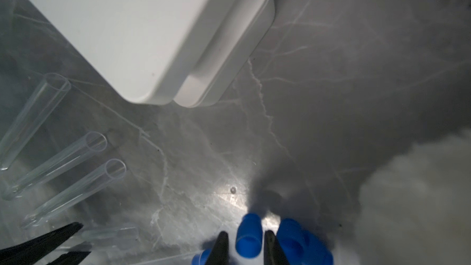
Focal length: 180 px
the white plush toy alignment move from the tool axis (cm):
right: 9 and up: 1
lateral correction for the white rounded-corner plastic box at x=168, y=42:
left
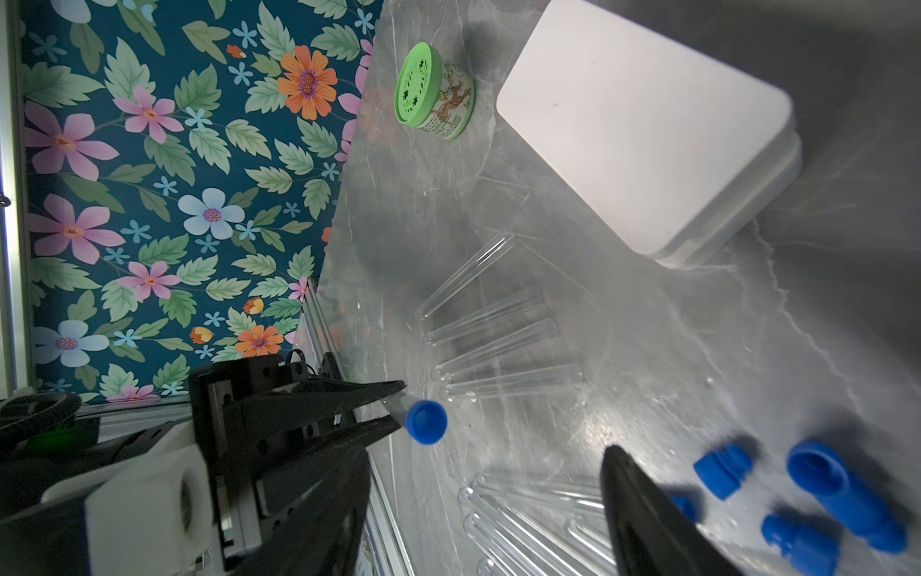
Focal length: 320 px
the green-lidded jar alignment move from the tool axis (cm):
left: 4 and up: 10
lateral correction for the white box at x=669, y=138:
right
